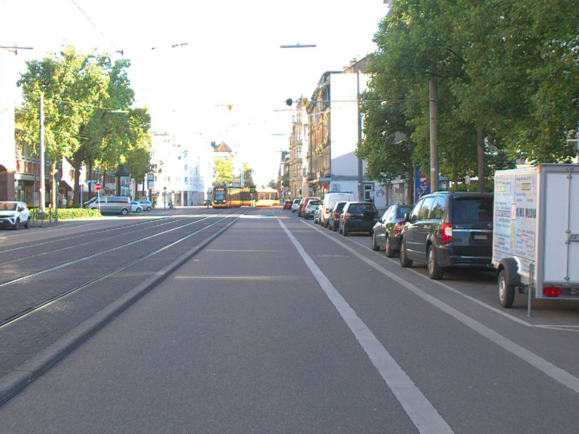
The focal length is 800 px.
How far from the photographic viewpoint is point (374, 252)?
24555mm

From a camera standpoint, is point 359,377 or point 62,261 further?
point 62,261

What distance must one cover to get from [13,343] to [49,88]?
70472 millimetres

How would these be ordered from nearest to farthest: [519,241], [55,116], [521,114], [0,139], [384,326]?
[384,326] < [519,241] < [521,114] < [0,139] < [55,116]

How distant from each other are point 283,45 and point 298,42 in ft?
2.31

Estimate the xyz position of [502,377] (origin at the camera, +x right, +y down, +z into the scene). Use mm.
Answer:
(1895, 1355, 7224)

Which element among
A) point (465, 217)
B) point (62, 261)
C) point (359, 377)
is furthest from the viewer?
point (62, 261)

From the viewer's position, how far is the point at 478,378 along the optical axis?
23.4ft

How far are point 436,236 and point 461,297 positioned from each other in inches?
111

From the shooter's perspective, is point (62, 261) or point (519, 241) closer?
point (519, 241)

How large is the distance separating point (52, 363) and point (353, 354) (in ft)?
9.69

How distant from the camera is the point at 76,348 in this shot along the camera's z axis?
26.3ft

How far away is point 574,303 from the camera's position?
10.7 meters

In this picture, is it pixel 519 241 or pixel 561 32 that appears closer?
pixel 519 241

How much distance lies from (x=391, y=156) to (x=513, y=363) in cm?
4399

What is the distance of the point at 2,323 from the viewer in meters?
9.50

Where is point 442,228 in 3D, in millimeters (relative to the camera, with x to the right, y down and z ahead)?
(3014, 211, 15893)

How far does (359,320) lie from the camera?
10.4 metres

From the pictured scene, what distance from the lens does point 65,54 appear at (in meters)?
74.1

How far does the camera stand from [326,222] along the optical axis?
4615cm

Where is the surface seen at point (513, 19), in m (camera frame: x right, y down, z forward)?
(7.10, -5.97, 25.39)

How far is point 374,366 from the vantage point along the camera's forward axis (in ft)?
24.8

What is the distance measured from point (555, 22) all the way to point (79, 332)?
16.3 metres
